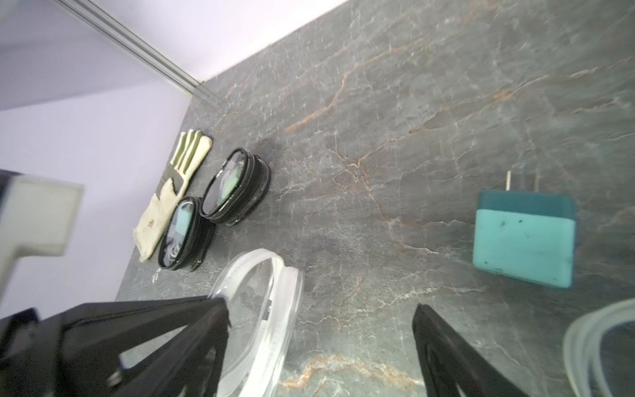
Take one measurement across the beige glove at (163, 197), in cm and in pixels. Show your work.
Real span ≈ 25.7 cm
Edges: (137, 246), (200, 131)
Span in the image = √((200 − 137)² + (246 − 131)²) = 131 px
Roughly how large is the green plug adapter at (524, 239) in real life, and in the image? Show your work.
Real span ≈ 4.5 cm
Edges: (519, 278), (532, 192)
Span in the image = √((532 − 519)² + (278 − 192)²) = 87 px
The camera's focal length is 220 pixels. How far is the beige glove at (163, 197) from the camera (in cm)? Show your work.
Depth = focal length × real span ÷ span in the image = 220 × 25.7 ÷ 131 = 43.2 cm
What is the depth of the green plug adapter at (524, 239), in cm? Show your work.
Depth = focal length × real span ÷ span in the image = 220 × 4.5 ÷ 87 = 11.4 cm
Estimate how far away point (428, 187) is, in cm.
18.1
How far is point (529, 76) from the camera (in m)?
0.165
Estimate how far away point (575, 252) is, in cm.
12.6
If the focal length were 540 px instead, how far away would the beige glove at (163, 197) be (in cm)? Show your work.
Depth = focal length × real span ÷ span in the image = 540 × 25.7 ÷ 131 = 105.9 cm
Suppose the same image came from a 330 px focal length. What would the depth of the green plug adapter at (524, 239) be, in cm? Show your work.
Depth = focal length × real span ÷ span in the image = 330 × 4.5 ÷ 87 = 17.1 cm
